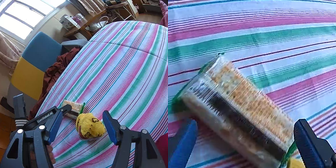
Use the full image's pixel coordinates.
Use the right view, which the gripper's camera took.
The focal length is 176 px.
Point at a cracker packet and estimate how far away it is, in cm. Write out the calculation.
Position in the image: (237, 117)
Edge pixels: (221, 137), (264, 93)
Size in the image = √((264 − 221)² + (137 − 93)²) = 62 px
Physical size ≈ 5.0 cm
Depth = focal length × physical size ÷ size in the image = 176 × 5.0 ÷ 62 = 14.2 cm
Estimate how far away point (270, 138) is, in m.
0.131
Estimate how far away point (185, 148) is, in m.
0.091
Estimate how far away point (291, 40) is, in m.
0.198
